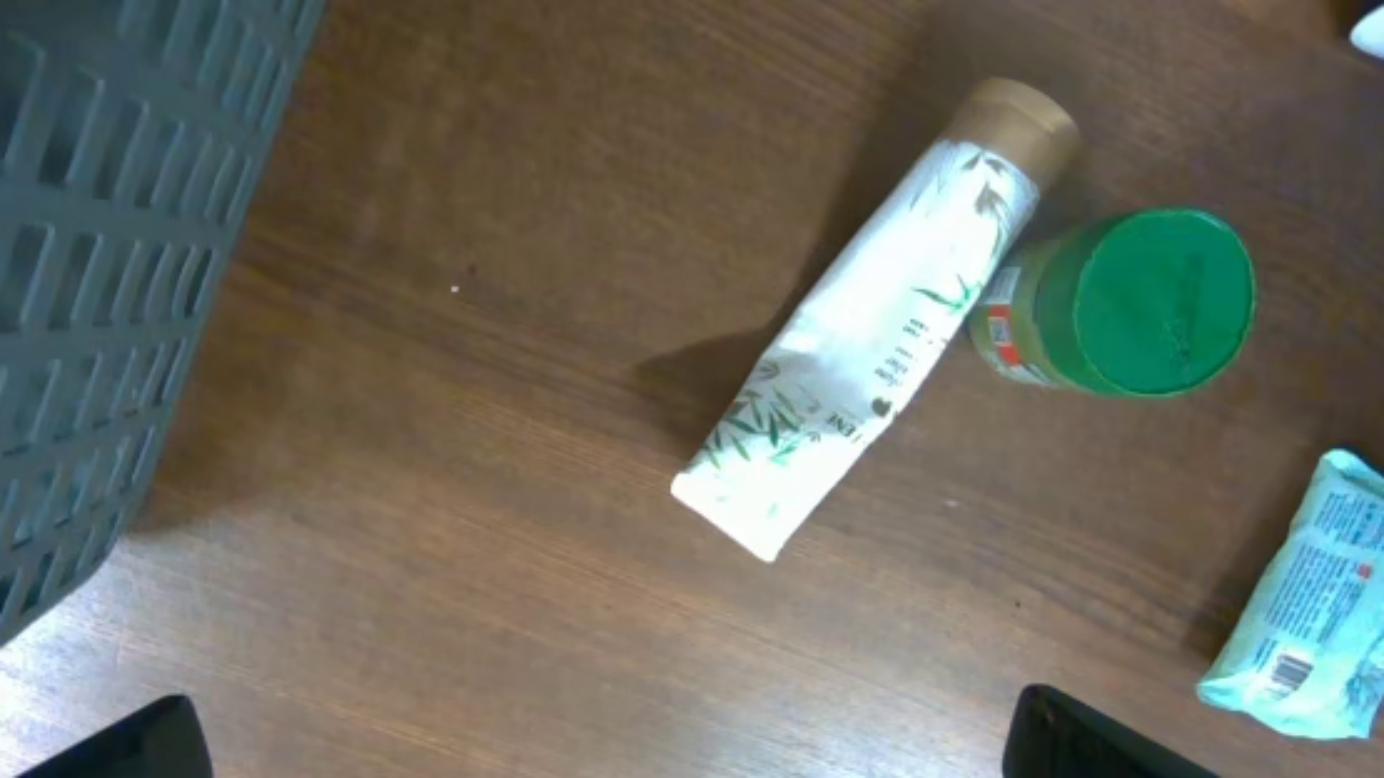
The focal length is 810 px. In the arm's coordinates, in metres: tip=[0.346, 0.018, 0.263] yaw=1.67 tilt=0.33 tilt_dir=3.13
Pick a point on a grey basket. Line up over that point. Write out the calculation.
Grey basket: pixel (43, 128)
Spot straight below the gripper: (588, 449)
Error right in the picture ≈ -0.121 m
Error up in the picture ≈ 0.092 m
Picture right, in the arm's axes = (cos(yaw), sin(yaw)) = (cos(1.67), sin(1.67)) = (-0.099, 0.995)
Picture up, in the arm's axes = (-sin(yaw), cos(yaw)) = (-0.995, -0.099)
Move = error right × picture right + error up × picture up = -0.121 × (-0.099, 0.995) + 0.092 × (-0.995, -0.099) = (-0.080, -0.130) m
Goal = tip + move = (0.346, 0.018) + (-0.080, -0.130) = (0.266, -0.112) m
Distance to move = √((-0.080)² + (-0.130)²) = 0.153 m
Already lined up (within 0.02 m)? 0.153 ≥ 0.02, so no
